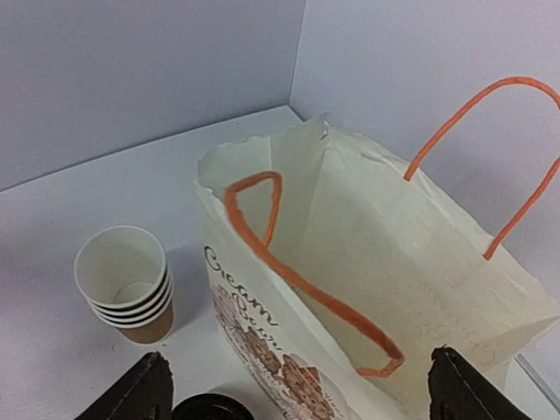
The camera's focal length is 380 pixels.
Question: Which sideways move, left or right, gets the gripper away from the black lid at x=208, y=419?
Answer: right

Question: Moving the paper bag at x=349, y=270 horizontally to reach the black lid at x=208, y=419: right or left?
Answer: left

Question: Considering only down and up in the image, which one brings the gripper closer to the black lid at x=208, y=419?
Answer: down

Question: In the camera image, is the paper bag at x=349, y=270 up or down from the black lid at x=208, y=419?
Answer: up

